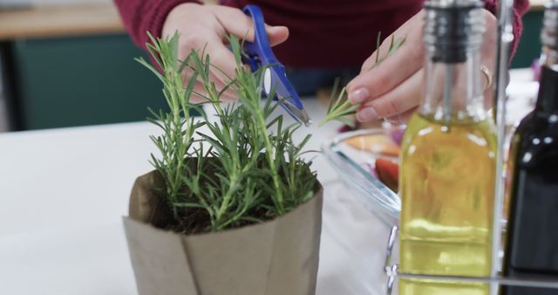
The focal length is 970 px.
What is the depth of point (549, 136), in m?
0.72
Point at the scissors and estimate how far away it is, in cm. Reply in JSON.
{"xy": [271, 68], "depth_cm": 93.7}
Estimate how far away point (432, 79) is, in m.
0.73
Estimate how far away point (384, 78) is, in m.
0.94
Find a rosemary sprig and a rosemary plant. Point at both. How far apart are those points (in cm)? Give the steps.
Rosemary sprig: at (341, 98), depth ~ 88.2 cm
Rosemary plant: at (223, 147), depth ~ 82.4 cm
Offset in the image plane ~ 11.3 cm
Depth offset = 88.2 - 82.4 = 5.8 cm
Distance = sqrt(offset in the image plane**2 + depth offset**2) = sqrt(11.3**2 + 5.8**2) = 12.7 cm
